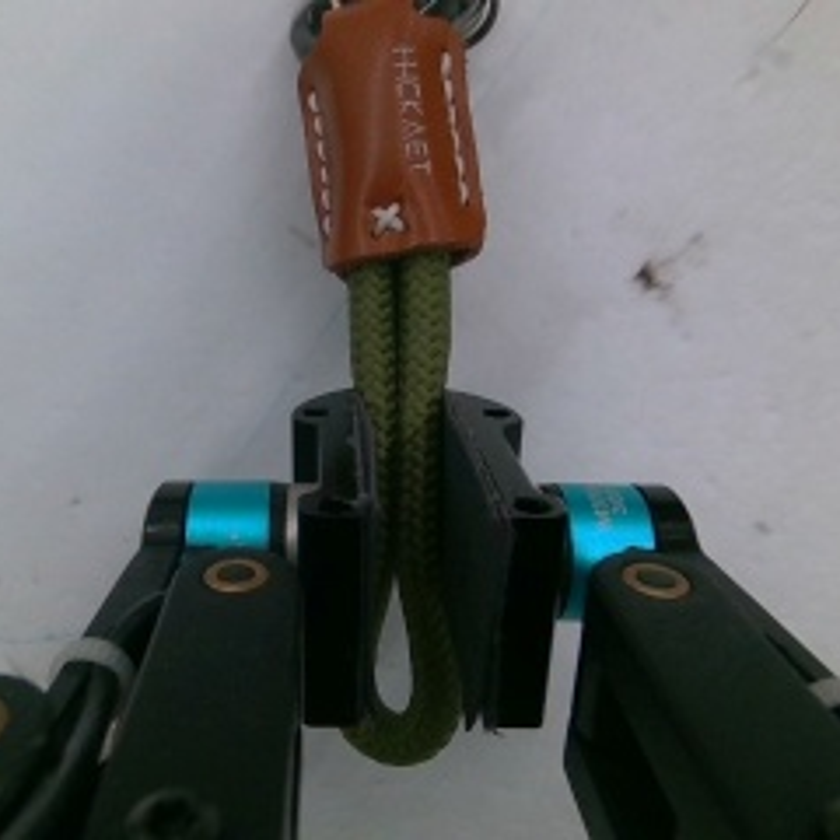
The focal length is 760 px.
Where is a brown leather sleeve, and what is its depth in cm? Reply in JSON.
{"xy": [383, 89], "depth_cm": 8.9}
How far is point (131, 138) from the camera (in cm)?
13.1
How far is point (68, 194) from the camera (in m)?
0.131
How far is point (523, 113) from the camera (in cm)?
12.5
